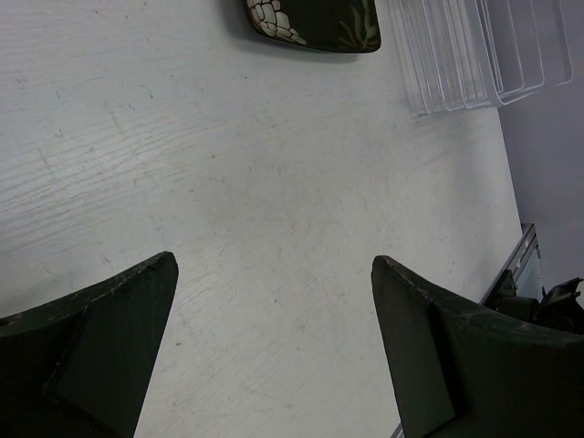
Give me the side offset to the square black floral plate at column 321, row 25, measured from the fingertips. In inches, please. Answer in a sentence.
The TCP must translate sideways to align with the square black floral plate at column 321, row 25, by 1.6 in right.
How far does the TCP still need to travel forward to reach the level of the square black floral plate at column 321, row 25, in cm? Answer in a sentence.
Counting only the direction the gripper points, the square black floral plate at column 321, row 25 is ahead of the jaw tips by 31.0 cm.
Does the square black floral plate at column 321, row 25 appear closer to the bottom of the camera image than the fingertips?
No.
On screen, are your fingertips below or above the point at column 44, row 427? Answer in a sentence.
In the photo, the fingertips are above the point at column 44, row 427.
